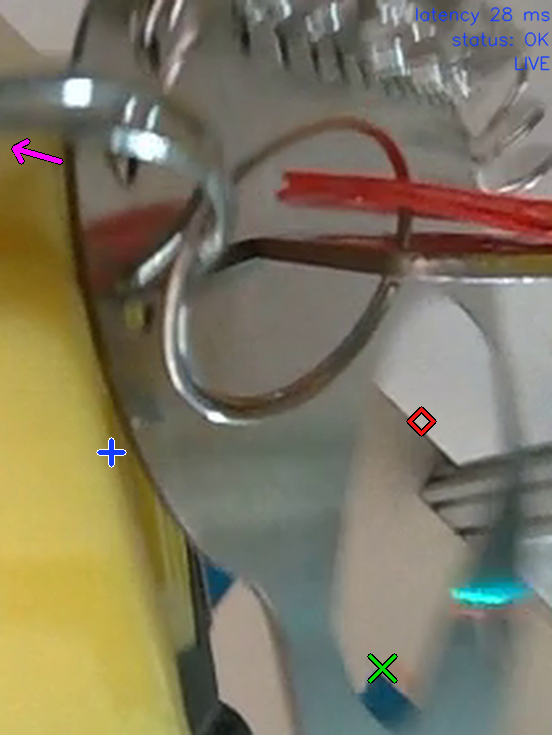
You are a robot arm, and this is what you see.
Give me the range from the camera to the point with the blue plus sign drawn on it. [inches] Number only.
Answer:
2.0
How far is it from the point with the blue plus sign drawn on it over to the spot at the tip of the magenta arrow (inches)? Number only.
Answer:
0.6
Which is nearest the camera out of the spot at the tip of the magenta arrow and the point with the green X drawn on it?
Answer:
spot at the tip of the magenta arrow
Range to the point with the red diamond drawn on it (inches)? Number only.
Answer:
29.1
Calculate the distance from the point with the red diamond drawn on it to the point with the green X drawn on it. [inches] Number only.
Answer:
7.1
